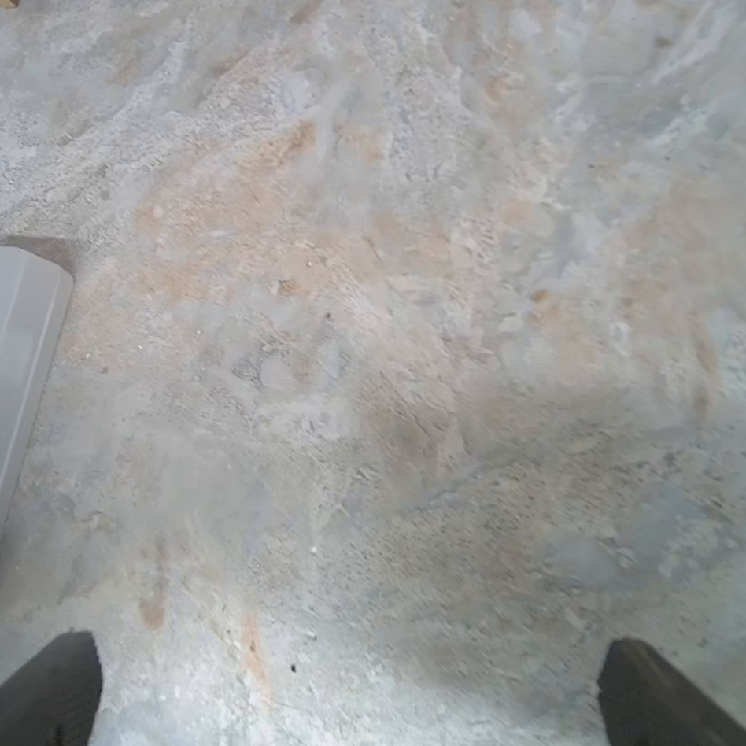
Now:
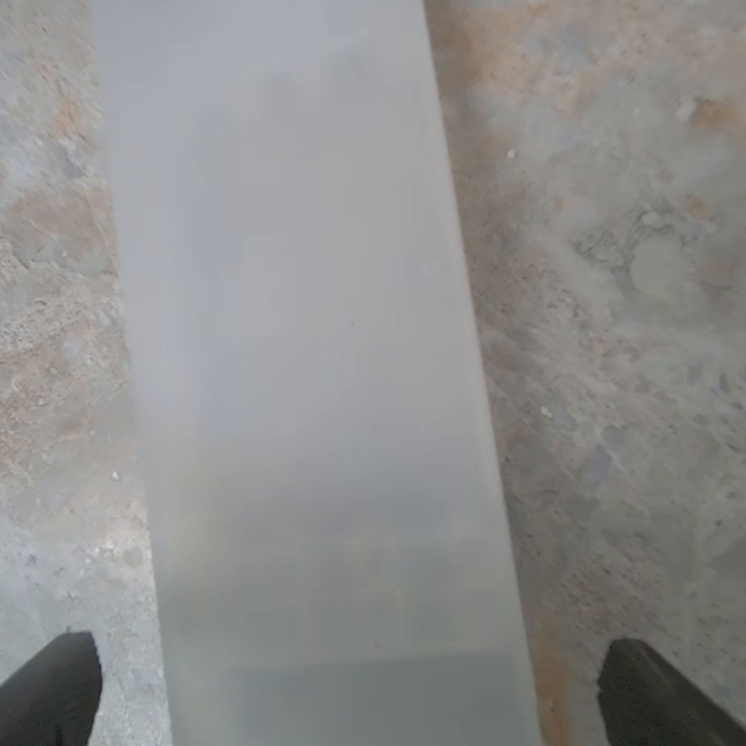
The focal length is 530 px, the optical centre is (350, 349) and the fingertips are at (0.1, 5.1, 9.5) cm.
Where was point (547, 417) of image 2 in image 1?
[230, 470]
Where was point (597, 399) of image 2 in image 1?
[253, 452]
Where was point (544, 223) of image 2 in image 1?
[217, 364]
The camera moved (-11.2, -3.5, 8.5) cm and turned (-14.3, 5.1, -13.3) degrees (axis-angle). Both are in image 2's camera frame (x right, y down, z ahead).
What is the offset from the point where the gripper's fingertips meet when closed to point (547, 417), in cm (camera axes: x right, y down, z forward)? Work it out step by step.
In image 1: (230, 470)
Lens distortion: small
Corrected for the turn = (230, 470) rotated by (14.3, -5.1, 13.3) degrees = (172, 302)
Disparity in x = 172 - 547 = -375 px
Pixels from centre = 172 - 350 = -178 px
Depth = (focal length · move right - pixels from centre · move ahead) / disparity = (530 · (-11.2) - (-178) · 8.5) / (-375) = (-5936 - (-1513)) / (-375) = -4423 / (-375) = 11.8 cm
Right of the camera = (x - centre x) · depth / focal length = (547 - 350) · 11.8 / 530 = 4.4 cm
Down from the camera = (y - centre y) · depth / focal length = (417 - 349) · 11.8 / 530 = 1.5 cm
From the fingertips = (right, down, depth) - fingertips = (4.4, 1.5, 11.8) - (0.1, 5.1, 9.5) = (4.3, -3.6, 2.3) cm
If I closed now, would that point be between the fingertips? no
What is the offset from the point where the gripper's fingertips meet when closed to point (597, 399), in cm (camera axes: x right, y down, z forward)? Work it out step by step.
In image 1: (253, 452)
Lens distortion: small
Corrected for the turn = (253, 452) rotated by (14.3, -5.1, 13.3) degrees = (199, 289)
Disparity in x = 199 - 597 = -398 px
Pixels from centre = 199 - 350 = -151 px
Depth = (focal length · move right - pixels from centre · move ahead) / disparity = (530 · (-11.2) - (-151) · 8.5) / (-398) = (-5936 - (-1283.5)) / (-398) = -4652.5 / (-398) = 11.7 cm
Right of the camera = (x - centre x) · depth / focal length = (597 - 350) · 11.7 / 530 = 5.5 cm
Down from the camera = (y - centre y) · depth / focal length = (399 - 349) · 11.7 / 530 = 1.1 cm
From the fingertips = (right, down, depth) - fingertips = (5.5, 1.1, 11.7) - (0.1, 5.1, 9.5) = (5.4, -4.0, 2.2) cm
If I closed now, would that point be between the fingertips? no
